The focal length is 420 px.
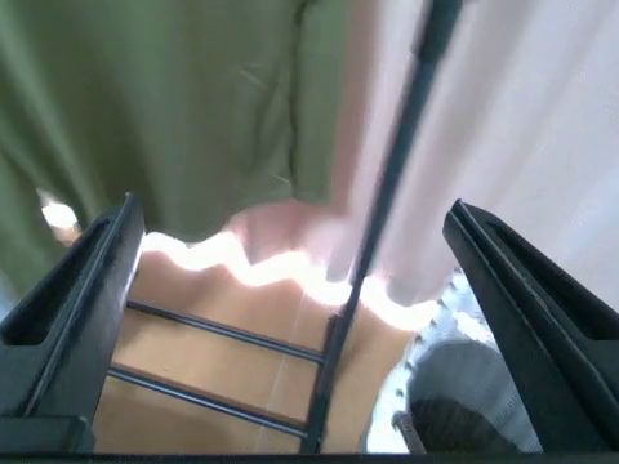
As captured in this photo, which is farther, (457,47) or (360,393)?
(360,393)

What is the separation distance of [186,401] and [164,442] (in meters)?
0.082

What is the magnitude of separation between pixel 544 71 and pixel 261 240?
0.589 m

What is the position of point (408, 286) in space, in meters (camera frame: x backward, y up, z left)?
(-1.033, -0.131, -0.231)

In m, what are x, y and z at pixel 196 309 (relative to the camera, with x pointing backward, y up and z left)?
(-0.909, -0.173, 0.251)

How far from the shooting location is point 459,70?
62.7 centimetres

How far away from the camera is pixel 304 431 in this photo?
802mm

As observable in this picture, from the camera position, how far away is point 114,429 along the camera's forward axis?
75.7cm

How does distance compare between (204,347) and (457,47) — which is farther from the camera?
(204,347)

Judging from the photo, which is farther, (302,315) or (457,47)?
(302,315)

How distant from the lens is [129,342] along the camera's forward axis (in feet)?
2.798

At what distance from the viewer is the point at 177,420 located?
0.782 m

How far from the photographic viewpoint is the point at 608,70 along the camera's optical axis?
2.047ft

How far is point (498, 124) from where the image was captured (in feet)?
2.287

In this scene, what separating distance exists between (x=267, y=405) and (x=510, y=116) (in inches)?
26.21

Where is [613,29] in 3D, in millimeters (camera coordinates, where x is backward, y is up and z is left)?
(-581, 262, -389)

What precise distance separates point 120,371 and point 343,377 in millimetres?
459

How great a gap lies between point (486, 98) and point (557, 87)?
0.310 ft

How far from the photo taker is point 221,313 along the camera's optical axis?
2.985ft

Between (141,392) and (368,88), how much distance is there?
0.701 metres

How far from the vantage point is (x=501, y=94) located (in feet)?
2.153
